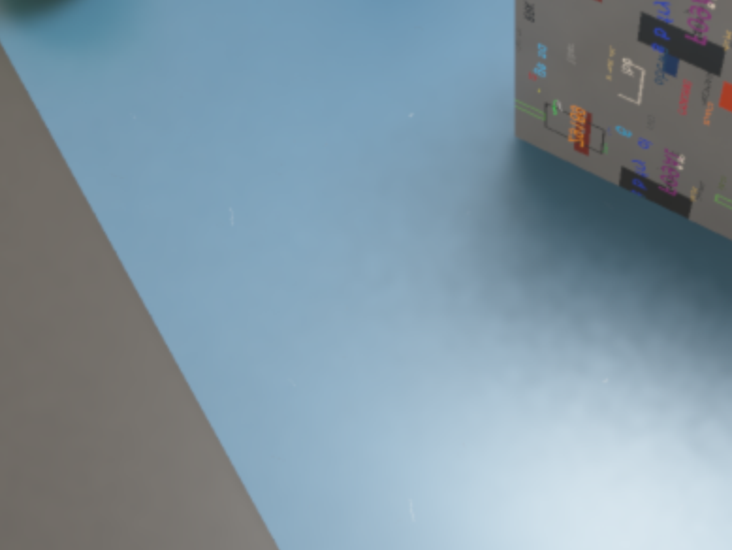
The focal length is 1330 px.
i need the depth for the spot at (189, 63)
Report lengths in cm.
70.8 cm.
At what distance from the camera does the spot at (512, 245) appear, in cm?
63.7 cm.
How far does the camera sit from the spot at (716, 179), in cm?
59.4 cm.
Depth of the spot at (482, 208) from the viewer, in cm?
64.8 cm.
